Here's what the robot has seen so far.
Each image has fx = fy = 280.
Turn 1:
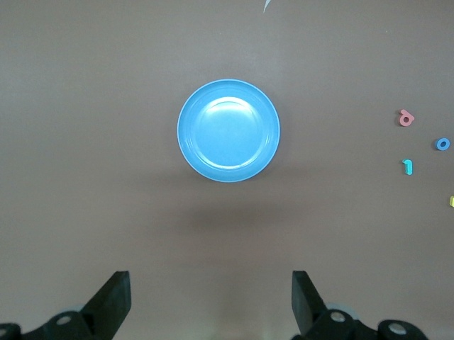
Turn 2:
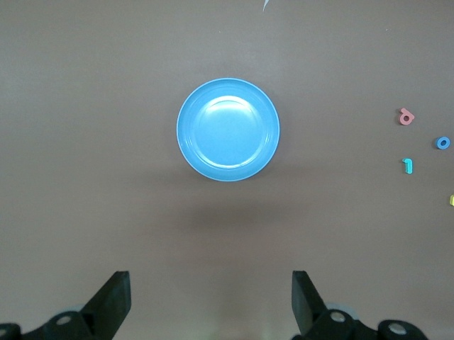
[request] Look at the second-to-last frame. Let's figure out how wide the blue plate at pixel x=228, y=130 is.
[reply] 19.9 centimetres
